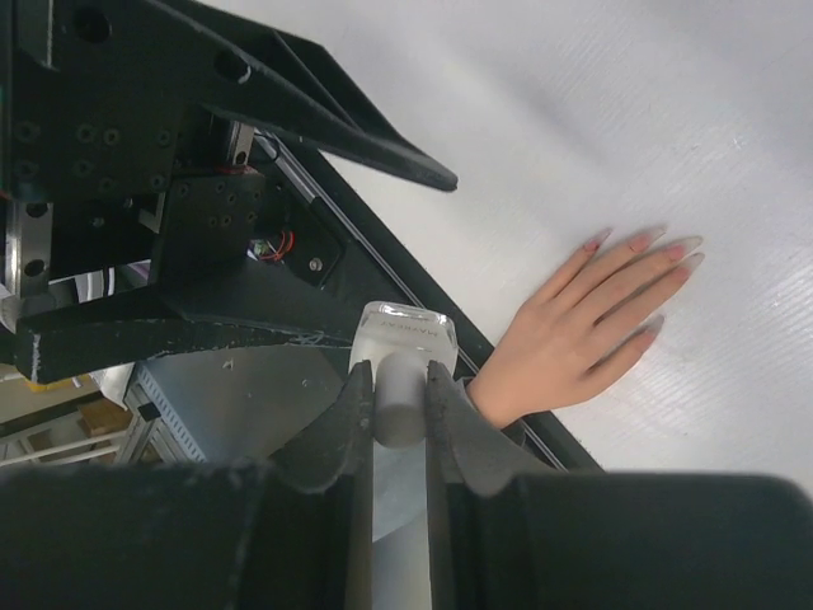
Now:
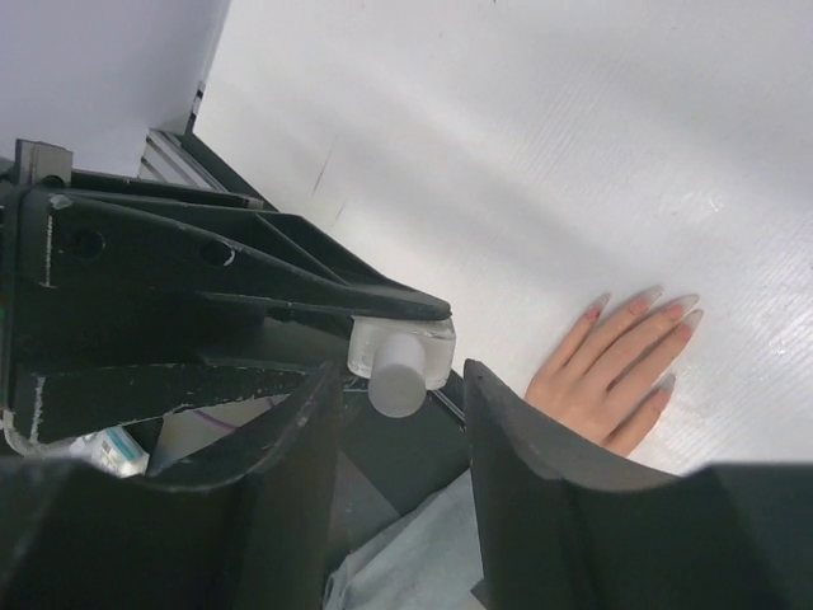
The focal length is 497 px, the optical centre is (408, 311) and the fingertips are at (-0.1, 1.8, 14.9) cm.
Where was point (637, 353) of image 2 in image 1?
[629, 291]
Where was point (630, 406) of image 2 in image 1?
[614, 342]
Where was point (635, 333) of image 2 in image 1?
[631, 270]
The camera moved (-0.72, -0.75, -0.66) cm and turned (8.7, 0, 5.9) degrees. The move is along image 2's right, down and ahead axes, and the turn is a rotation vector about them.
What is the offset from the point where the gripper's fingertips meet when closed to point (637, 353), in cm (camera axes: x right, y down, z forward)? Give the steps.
Same point in image 1: (629, 291)
Lens distortion: small
Corrected for the turn = (629, 291) rotated by (-8.7, 0, -5.9) degrees = (630, 344)
Parallax in y = 344 − 353 = -9 px, too small to triangulate
Depth ≈ 34.7 cm
Right of the camera = (x − centre x) × depth / focal length = (637 − 408) × 34.7 / 497 = 16.0 cm
Down from the camera = (y − centre y) × depth / focal length = (353 − 311) × 34.7 / 497 = 2.9 cm
From the fingertips = (right, down, depth) − fingertips = (16.0, 2.9, 34.7) − (-0.1, 1.8, 14.9) = (16.1, 1.1, 19.8) cm
Between the fingers? no
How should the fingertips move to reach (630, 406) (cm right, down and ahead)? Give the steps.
Same point in image 1: (614, 342)
Lens distortion: small
Corrected for the turn = (614, 342) rotated by (-8.7, 0, -5.9) degrees = (624, 397)
Parallax in y = 397 − 406 = -9 px, too small to triangulate
Depth ≈ 34.9 cm
Right of the camera ≈ 15.8 cm
Down from the camera ≈ 6.7 cm
From the fingertips = (right, down, depth) − fingertips = (15.8, 6.7, 34.9) − (-0.1, 1.8, 14.9) = (15.9, 4.9, 20.0) cm
Between the fingers? no
